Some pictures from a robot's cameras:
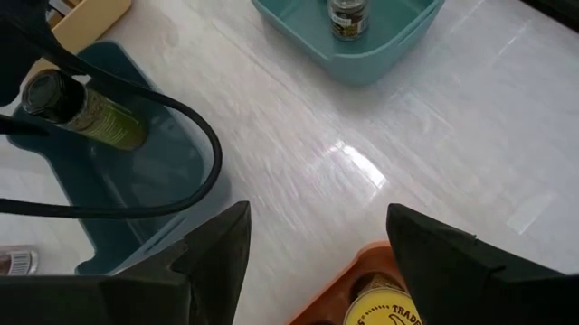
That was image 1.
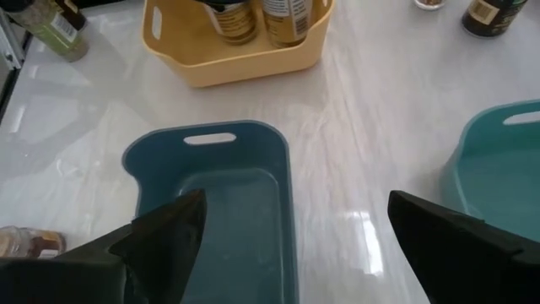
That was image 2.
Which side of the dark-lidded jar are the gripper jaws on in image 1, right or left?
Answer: Right
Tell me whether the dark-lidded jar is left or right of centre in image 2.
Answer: Right
